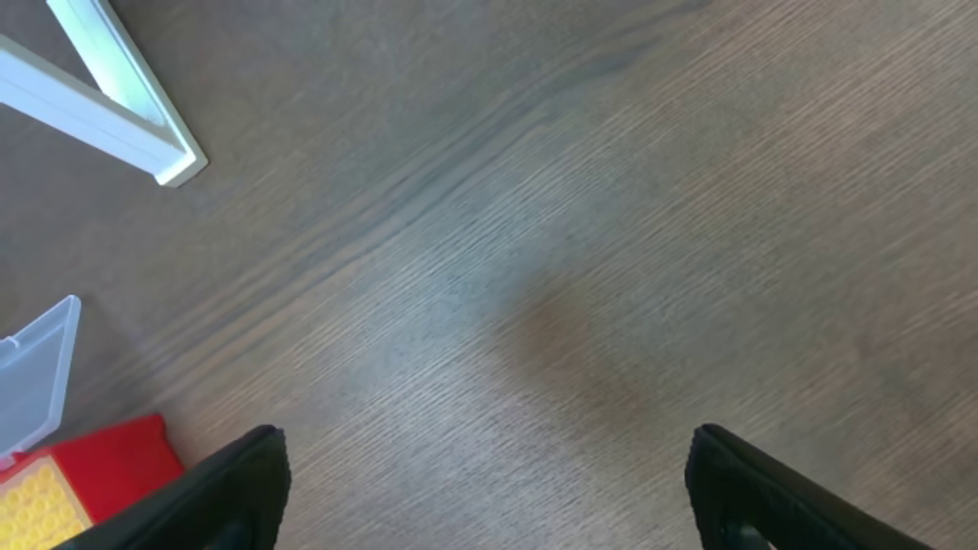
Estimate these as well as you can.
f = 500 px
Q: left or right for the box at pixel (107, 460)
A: left
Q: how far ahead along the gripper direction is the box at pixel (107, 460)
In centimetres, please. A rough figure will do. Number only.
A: 9
